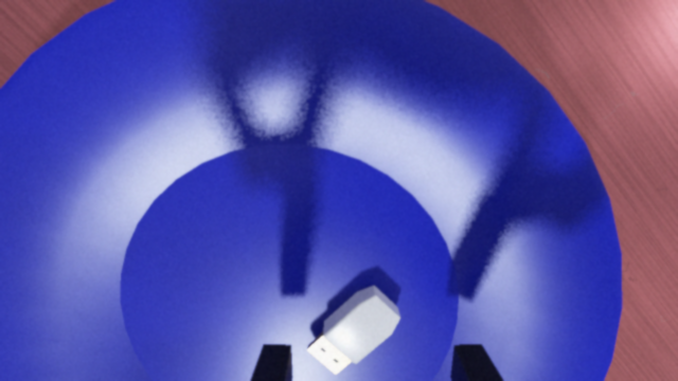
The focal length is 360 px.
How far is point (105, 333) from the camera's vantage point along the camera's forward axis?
128mm

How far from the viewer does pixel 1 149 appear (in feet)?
0.329

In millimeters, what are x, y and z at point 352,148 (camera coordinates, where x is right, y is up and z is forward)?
(4, 13, 113)

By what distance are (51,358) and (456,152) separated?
0.151 meters

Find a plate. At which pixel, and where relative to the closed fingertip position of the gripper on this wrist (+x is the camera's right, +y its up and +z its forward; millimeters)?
(293,197), offset (-25, 50, 7)

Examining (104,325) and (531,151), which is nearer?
(531,151)

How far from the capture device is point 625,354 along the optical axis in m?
0.137

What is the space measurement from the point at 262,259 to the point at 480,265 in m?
0.074

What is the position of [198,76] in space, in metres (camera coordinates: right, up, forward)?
(-0.039, 0.032, 0.101)

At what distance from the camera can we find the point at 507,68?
0.093 meters

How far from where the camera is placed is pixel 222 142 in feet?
0.368

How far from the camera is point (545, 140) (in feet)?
0.326

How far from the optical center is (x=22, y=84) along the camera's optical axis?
9.4 cm

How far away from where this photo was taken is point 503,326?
12.3 cm

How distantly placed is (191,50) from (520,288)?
0.406 feet

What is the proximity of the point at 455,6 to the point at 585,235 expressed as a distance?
0.079 meters

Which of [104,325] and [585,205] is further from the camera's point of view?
[104,325]

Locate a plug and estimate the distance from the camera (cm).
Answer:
(355, 329), 11.9 cm
